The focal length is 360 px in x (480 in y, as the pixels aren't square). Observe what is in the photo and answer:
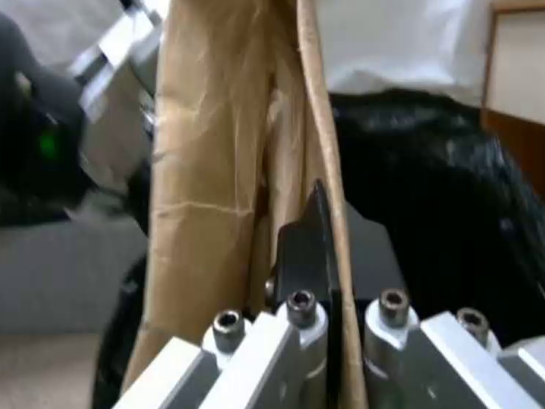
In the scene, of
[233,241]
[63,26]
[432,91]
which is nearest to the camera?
[233,241]

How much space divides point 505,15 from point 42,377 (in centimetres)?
93.0

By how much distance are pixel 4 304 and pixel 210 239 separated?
69.1 centimetres

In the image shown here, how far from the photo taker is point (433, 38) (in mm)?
639

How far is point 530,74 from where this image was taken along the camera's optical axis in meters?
0.607

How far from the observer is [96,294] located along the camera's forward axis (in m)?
0.639

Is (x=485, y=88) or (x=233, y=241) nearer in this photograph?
(x=233, y=241)

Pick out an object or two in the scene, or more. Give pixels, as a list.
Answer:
- paper (241, 143)

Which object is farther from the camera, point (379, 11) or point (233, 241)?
point (379, 11)

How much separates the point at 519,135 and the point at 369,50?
38.1cm

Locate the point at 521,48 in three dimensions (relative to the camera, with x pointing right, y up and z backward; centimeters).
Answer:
(45.7, 21.6, -62.1)

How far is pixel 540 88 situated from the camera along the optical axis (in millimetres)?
590

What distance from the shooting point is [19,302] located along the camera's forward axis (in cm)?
65.1

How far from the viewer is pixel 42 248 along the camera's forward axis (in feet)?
2.041

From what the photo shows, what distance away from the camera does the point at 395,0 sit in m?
0.613

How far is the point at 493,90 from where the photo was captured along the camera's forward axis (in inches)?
27.30

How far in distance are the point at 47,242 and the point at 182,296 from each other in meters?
0.590

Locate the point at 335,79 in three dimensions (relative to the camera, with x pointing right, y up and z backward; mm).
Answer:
(110, 161, -609)
